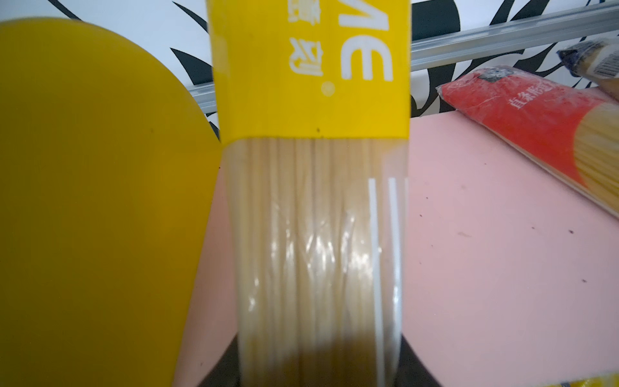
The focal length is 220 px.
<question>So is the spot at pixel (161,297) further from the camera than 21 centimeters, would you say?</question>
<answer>Nope.</answer>
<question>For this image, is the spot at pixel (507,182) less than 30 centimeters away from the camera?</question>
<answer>Yep.</answer>
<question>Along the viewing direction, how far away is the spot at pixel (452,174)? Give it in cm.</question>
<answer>18.1 centimeters.</answer>
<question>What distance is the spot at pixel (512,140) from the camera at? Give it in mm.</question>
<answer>185 millimeters.</answer>
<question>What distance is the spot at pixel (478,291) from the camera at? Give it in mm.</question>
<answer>128 millimeters.</answer>
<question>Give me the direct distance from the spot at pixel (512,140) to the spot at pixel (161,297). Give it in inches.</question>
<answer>10.8 inches.</answer>
